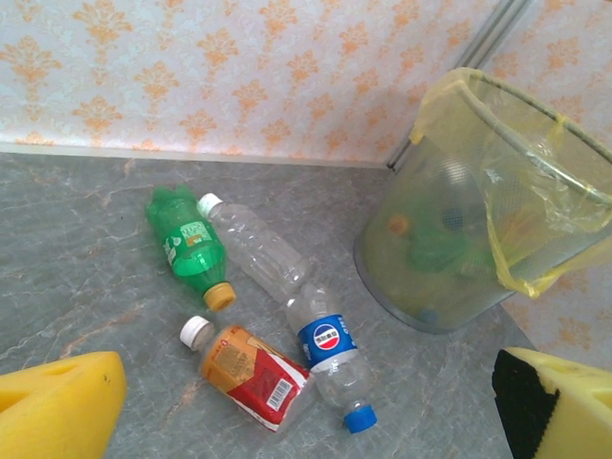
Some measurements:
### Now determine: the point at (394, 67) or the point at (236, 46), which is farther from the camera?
the point at (394, 67)

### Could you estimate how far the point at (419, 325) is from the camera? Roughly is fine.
approx. 21 inches

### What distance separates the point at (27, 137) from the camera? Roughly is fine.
approx. 19 inches

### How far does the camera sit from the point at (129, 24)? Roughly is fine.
approx. 18 inches

